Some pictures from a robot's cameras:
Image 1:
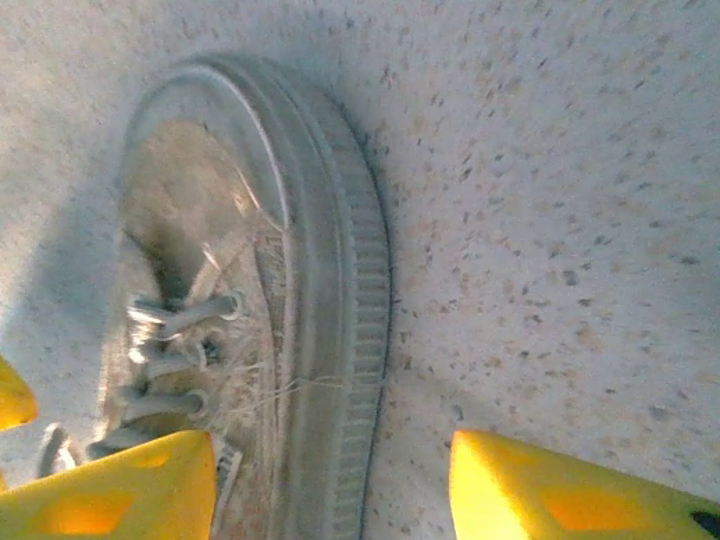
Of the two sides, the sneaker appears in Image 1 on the left.
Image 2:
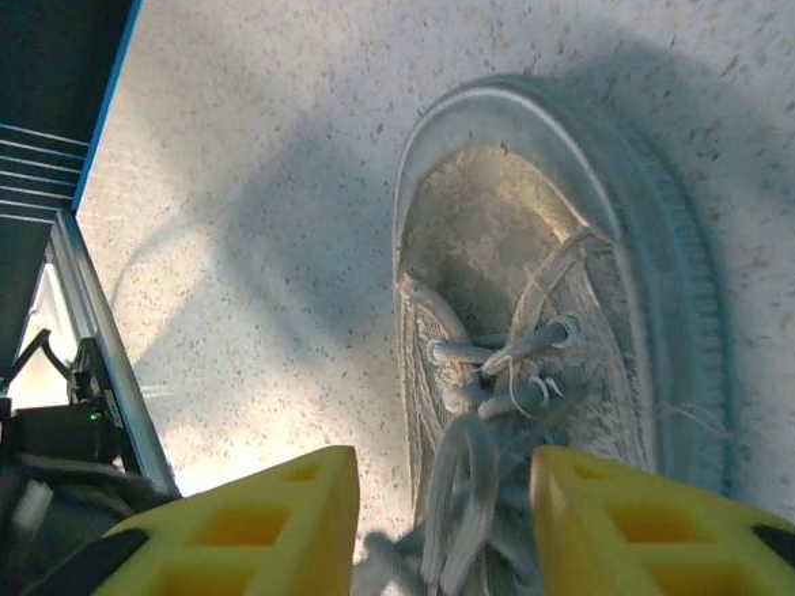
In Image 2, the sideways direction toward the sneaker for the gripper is right.
